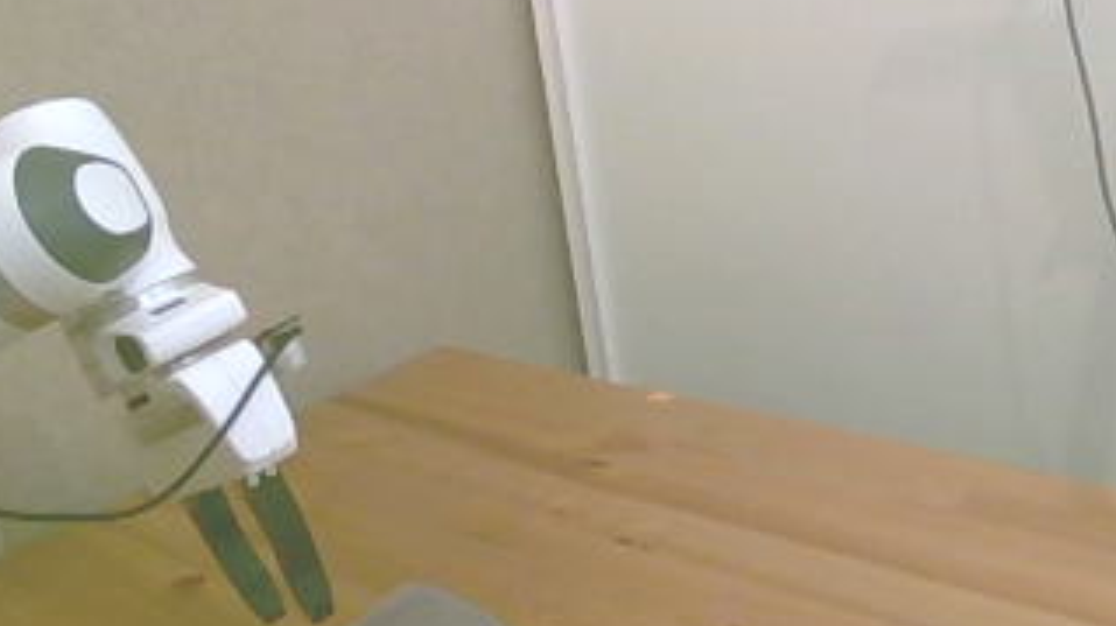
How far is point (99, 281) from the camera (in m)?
0.759
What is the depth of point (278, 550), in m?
0.818
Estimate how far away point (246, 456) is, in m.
0.780
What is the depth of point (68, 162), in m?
0.755
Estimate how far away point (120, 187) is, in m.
0.791
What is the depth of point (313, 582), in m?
0.830
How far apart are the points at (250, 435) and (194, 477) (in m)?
0.098
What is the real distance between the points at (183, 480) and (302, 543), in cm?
10.0
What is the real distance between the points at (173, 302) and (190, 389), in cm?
7.3
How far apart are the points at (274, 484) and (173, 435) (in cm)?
8.1
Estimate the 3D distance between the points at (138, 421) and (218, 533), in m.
0.090
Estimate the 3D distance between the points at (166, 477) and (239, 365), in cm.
15.2
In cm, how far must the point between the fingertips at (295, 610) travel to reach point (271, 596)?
4.1
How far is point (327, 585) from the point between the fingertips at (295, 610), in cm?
5.1
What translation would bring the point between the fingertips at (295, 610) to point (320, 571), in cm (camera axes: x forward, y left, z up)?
-3.6, -2.4, 3.4
